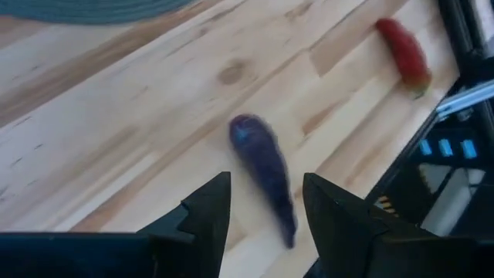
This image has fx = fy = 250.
Query: How far forward of the tool tip is the purple pod at 264,172, along the tool axis? [metres]
Result: around 0.119 m
